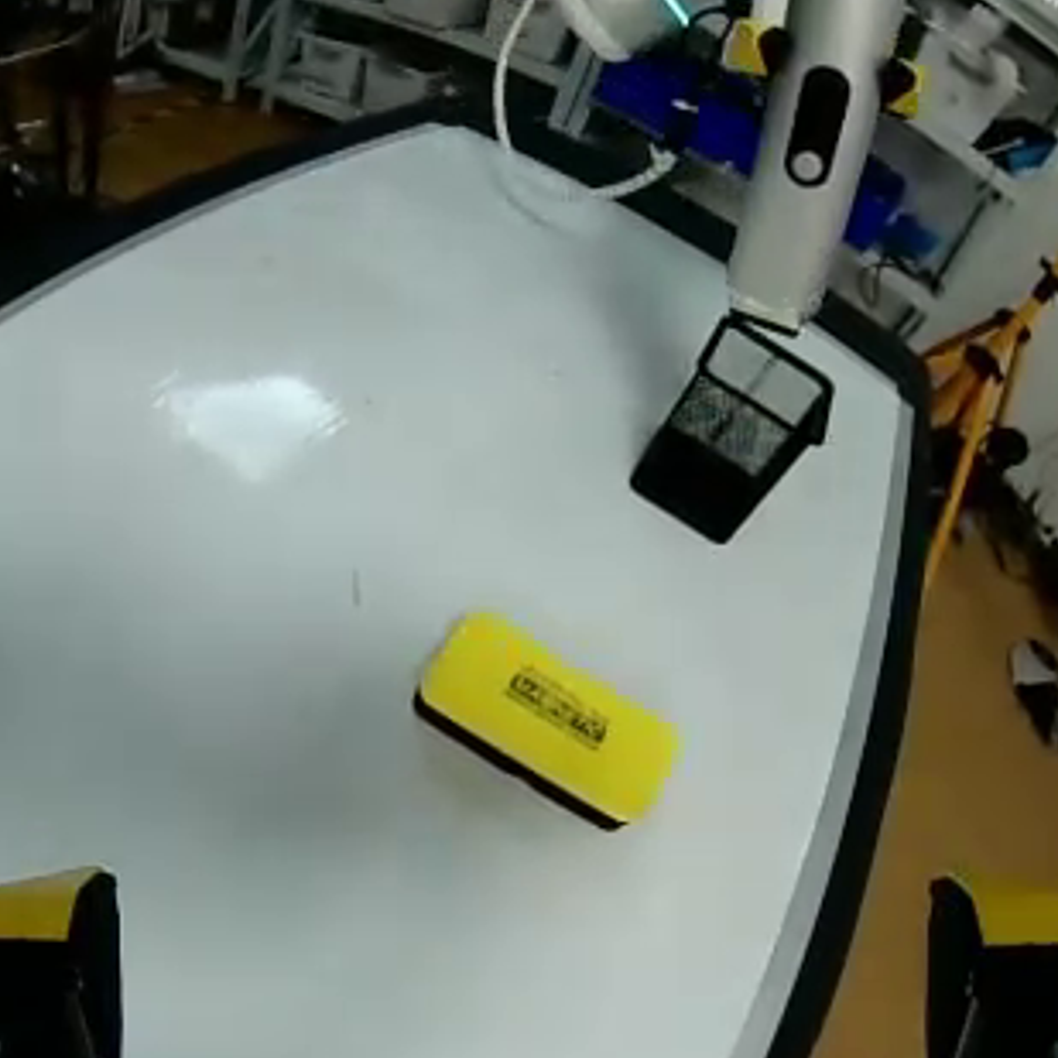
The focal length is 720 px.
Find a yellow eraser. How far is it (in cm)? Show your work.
Position in the image: (494, 686)
Opposite edges: (439, 654), (660, 792)
Size in pixels = sqrt((660 - 439)^2 + (792 - 654)^2) = 261 px
True size: about 10.9 cm
Distance = focal length * true size / size in pixels = 720 * 10.9 / 261 = 30.1 cm
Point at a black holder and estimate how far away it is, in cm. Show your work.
Position in the image: (700, 453)
Opposite edges: (679, 398), (789, 468)
Size in pixels = sqrt((789 - 679)^2 + (468 - 398)^2) = 130 px
True size: about 7.1 cm
Distance = focal length * true size / size in pixels = 720 * 7.1 / 130 = 39.3 cm
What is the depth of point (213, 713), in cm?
27.6
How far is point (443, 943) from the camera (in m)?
0.252
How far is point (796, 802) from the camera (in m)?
0.337
